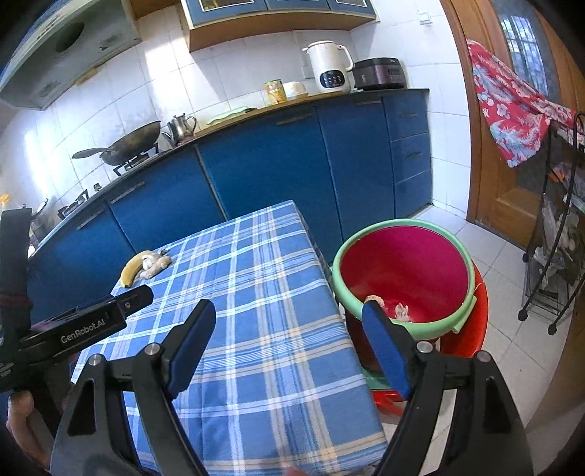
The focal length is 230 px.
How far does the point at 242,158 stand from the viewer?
73.8 cm

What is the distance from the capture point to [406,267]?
442 millimetres

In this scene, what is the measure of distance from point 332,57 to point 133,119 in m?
1.069

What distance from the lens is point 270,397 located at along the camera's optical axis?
0.634 ft

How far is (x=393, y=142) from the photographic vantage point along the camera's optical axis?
3.196ft

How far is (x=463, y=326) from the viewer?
26.3 centimetres

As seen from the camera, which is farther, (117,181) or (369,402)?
(117,181)

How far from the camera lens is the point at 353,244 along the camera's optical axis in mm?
401

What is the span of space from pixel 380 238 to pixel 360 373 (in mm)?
293

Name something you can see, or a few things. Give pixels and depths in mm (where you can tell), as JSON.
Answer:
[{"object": "black wire rack", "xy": [555, 234]}, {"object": "banana", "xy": [134, 269], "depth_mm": 498}, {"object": "red floral cloth", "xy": [512, 106]}]

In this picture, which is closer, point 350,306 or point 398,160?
point 350,306

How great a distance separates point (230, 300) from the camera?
0.335 m

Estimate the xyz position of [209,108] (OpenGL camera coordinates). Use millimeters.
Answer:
(-446, 730, -1015)

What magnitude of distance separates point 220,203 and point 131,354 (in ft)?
2.007

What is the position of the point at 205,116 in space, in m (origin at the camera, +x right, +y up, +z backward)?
(-0.469, 0.687, -1.026)

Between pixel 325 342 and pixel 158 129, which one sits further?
pixel 158 129

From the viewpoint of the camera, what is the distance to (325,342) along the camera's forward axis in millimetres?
235

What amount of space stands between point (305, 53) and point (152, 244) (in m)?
1.375
